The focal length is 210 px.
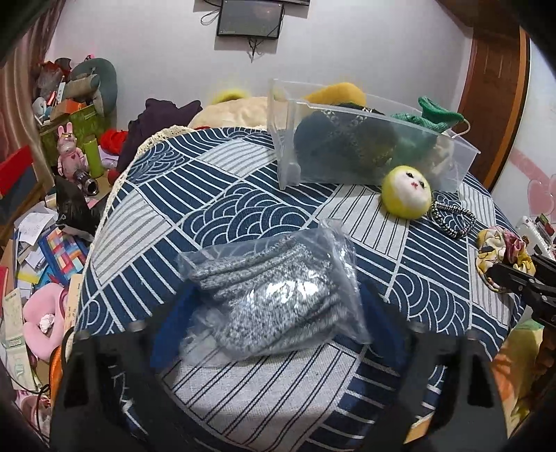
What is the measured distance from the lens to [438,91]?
4.279 feet

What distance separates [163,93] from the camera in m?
1.122

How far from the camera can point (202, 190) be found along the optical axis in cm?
17.6

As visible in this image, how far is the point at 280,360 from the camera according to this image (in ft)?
0.288

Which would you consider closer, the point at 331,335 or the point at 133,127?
the point at 331,335

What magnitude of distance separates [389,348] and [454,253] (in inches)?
5.23

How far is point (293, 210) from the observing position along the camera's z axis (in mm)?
163

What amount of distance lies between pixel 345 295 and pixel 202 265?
73 millimetres

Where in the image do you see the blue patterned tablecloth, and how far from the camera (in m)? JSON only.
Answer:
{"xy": [222, 215], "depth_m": 0.155}

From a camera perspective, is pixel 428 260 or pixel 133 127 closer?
pixel 428 260

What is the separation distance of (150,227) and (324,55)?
5.239ft

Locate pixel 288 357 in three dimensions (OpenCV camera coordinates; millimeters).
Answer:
(5, 64, 89)

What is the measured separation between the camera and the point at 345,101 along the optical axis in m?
0.163

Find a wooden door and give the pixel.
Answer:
(493,80)

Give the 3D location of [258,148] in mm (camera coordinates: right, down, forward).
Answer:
(-23, -91, 241)

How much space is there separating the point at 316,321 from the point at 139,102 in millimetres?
1703

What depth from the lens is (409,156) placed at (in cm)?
17.1

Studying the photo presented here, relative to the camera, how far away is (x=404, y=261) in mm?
133

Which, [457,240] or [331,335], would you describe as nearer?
[331,335]
